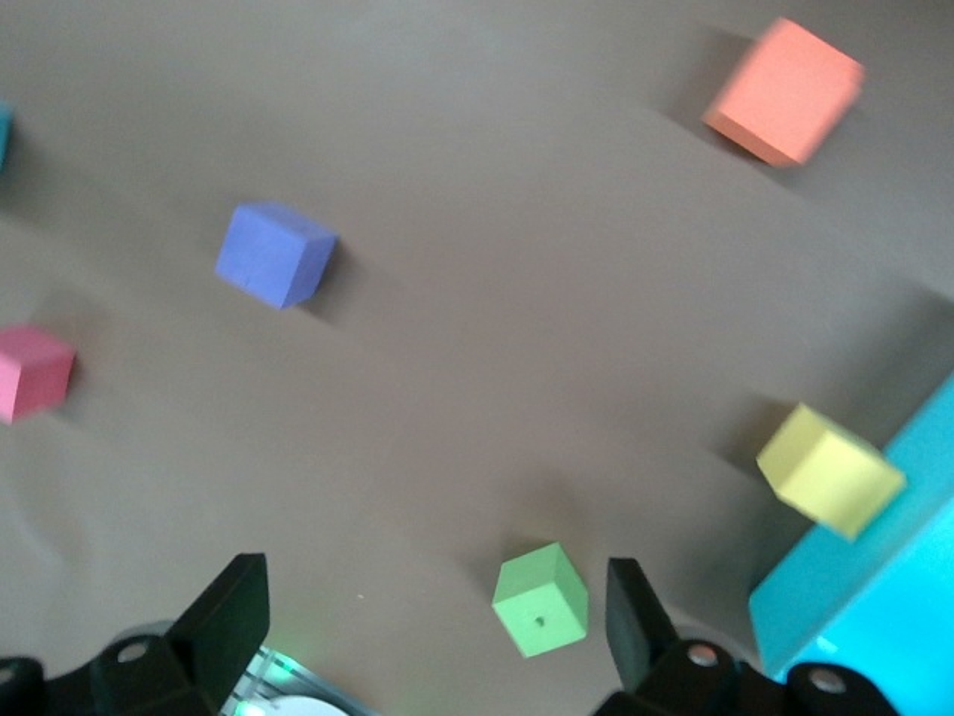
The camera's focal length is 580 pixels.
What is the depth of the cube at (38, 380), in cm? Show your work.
True size ≈ 8.1 cm
Edge pixels: (38, 328), (38, 410)
Size in the image = 410 - 328 = 82 px
Distance = focal length · true size / size in the image = 580 · 8.1 / 82 = 57.3 cm
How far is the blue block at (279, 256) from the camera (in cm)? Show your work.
True size ≈ 7.9 cm
Edge pixels: (228, 231), (320, 277)
Size in the image = √((320 - 228)² + (277 - 231)²) = 103 px
Distance = focal length · true size / size in the image = 580 · 7.9 / 103 = 44.5 cm
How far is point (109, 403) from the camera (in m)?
0.582
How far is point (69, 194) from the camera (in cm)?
52.7
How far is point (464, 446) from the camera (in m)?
0.521
